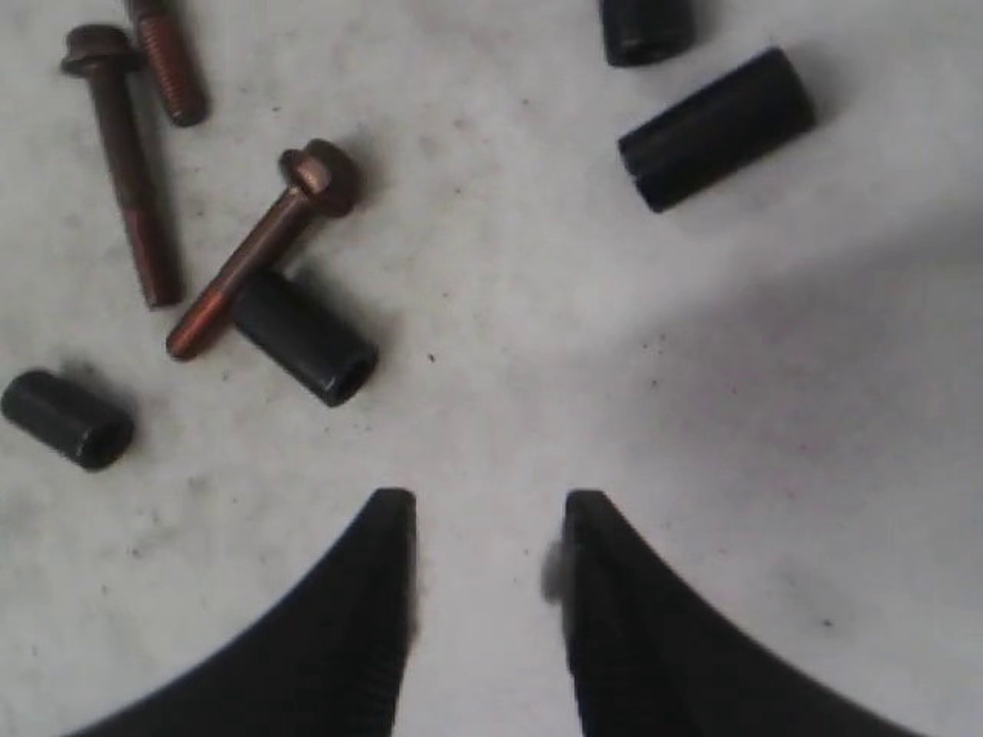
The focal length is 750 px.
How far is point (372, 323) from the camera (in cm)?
18.9
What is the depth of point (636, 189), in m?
0.163
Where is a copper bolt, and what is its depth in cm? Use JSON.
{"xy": [162, 37], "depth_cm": 19.6}
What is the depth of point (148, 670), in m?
0.229
